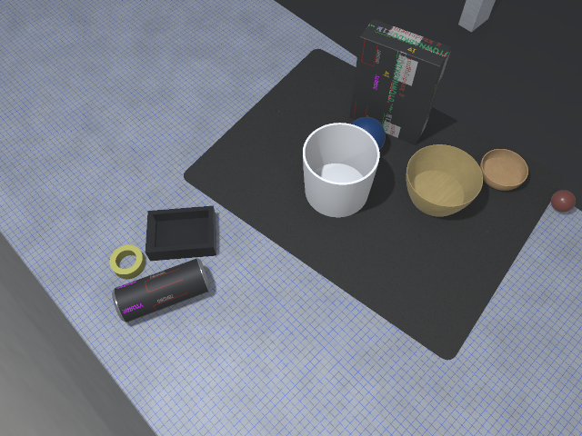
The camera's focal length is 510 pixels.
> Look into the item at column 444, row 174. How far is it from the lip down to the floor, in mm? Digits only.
53
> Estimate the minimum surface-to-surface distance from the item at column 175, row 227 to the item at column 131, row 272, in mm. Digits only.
7
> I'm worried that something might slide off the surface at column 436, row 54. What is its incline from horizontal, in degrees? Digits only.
0
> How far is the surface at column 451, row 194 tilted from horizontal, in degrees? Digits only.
0
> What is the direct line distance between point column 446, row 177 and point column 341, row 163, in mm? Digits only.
181
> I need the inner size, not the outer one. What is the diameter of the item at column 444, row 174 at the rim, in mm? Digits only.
117
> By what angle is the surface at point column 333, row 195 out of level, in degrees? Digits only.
88
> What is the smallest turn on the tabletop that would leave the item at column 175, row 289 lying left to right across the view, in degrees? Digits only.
22
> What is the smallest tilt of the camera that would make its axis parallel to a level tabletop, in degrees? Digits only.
60
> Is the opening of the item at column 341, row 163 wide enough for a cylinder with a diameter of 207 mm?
no
